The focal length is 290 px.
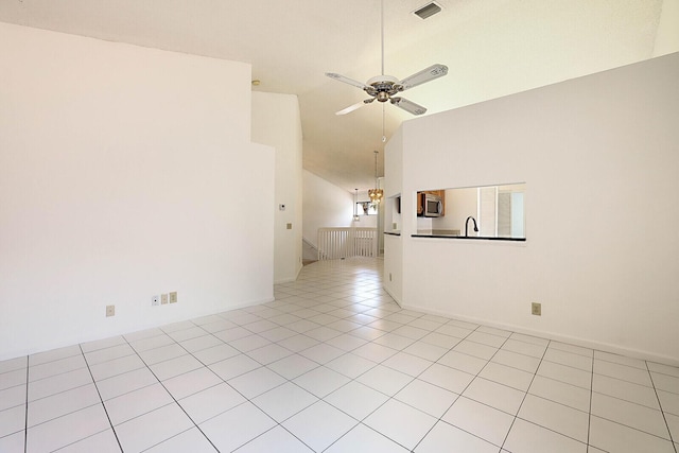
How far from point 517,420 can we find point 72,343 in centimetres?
393

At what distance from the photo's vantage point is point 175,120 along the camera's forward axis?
3.60 m

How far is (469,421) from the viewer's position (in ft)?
5.89

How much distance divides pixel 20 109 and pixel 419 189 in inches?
171

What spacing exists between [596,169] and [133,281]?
4940mm

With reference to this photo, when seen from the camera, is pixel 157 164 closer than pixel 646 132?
No

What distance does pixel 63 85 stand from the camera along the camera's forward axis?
296cm

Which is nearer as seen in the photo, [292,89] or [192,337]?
[192,337]

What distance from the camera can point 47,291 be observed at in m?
2.85

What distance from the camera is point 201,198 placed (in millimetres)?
3781

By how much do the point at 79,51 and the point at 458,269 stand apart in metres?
4.87

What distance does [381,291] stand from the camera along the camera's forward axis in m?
5.29

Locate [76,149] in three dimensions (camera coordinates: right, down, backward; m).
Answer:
(-2.69, -0.79, -3.00)

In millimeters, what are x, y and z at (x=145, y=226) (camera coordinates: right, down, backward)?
(-2231, 0, -3375)

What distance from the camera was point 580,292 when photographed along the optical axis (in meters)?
2.88

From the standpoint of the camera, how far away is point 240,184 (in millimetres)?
4152

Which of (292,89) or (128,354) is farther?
(292,89)

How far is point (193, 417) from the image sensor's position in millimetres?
1829

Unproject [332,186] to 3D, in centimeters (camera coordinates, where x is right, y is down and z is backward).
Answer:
(-31, -179, -1302)

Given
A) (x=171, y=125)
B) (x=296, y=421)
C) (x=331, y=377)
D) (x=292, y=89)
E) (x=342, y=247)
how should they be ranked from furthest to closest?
(x=342, y=247), (x=292, y=89), (x=171, y=125), (x=331, y=377), (x=296, y=421)

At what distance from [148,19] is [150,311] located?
319cm

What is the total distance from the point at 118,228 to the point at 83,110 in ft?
4.13

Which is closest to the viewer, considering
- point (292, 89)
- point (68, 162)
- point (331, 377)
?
point (331, 377)
